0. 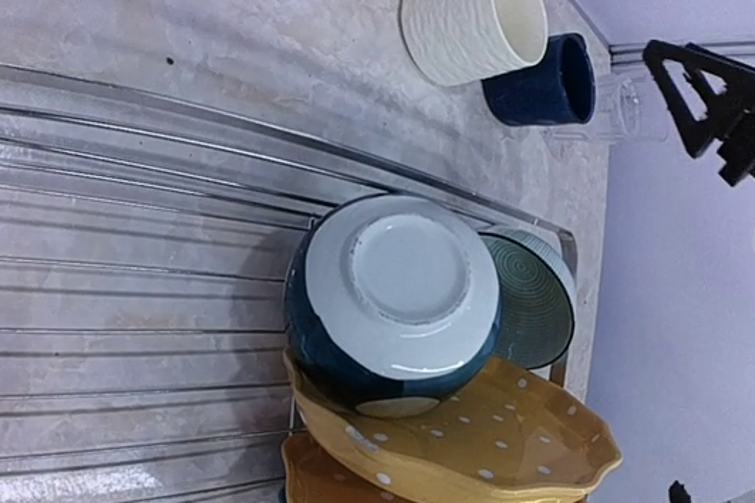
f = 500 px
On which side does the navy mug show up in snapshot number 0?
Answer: right
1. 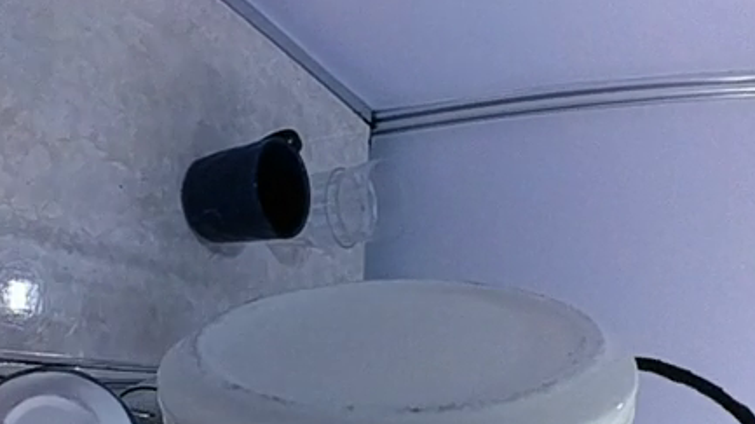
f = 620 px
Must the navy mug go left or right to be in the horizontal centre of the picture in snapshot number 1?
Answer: right
